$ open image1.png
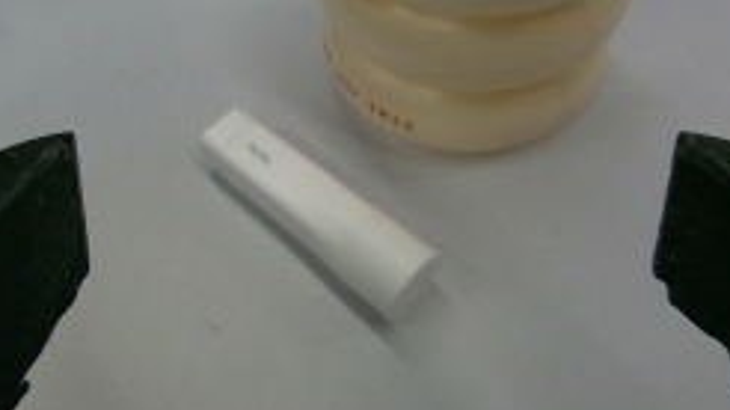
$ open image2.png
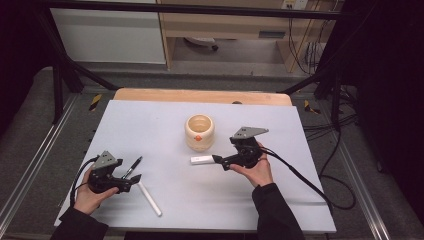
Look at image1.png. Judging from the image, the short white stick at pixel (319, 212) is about 3.4 inches long.
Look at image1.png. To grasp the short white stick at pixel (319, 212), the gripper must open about 0.8 inches.
